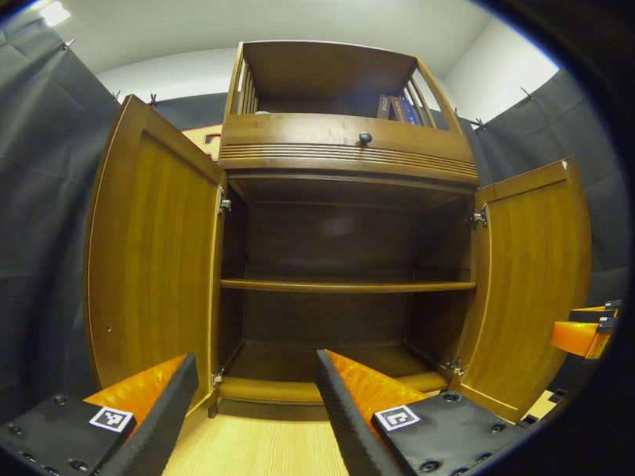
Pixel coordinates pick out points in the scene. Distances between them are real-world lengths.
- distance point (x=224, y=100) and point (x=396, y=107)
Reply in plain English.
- Roughly 81.1 cm in a straight line.
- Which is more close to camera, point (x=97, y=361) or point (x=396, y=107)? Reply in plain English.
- Point (x=97, y=361) is in front.
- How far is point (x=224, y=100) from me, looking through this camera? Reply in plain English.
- The camera is 99.5 cm from point (x=224, y=100).
